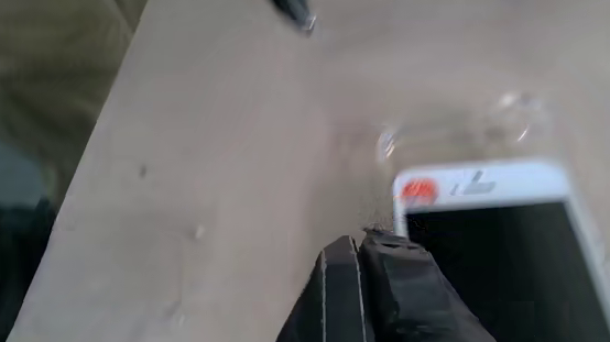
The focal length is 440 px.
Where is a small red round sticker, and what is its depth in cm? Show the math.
Location: (418, 190)
Endpoints: (401, 192), (437, 190)
Apparent size = √((437 - 401)² + (192 - 190)²) = 36 px
Physical size ≈ 1.2 cm
Distance = focal length × physical size / apparent size = 440 × 1.2 / 36 = 14.7 cm
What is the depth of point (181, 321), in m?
0.14
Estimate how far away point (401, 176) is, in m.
0.14
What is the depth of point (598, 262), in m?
0.12
